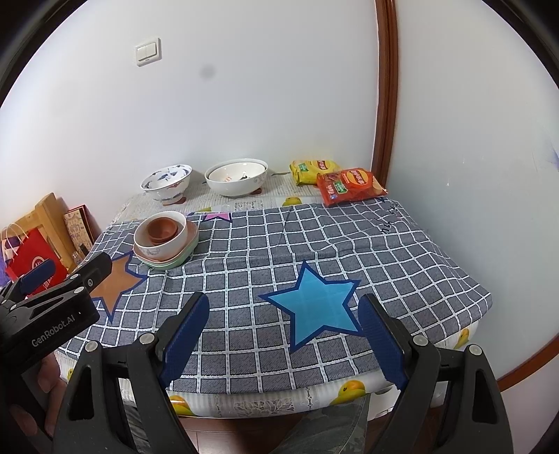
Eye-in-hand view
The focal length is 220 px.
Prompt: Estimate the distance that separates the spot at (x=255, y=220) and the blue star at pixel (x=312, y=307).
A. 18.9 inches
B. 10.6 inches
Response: B

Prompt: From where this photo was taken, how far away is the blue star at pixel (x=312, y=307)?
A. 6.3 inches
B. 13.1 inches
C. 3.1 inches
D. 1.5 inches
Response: B

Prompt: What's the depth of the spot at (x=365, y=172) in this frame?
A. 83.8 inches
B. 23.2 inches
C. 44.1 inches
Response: B

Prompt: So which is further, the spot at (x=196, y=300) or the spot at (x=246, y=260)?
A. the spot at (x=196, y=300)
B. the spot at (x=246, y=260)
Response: B

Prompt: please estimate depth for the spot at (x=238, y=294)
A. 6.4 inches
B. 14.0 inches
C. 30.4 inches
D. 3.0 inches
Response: B

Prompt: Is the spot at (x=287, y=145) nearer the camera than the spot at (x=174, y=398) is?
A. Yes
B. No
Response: B

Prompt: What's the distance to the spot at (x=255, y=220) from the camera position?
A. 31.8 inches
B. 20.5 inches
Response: B

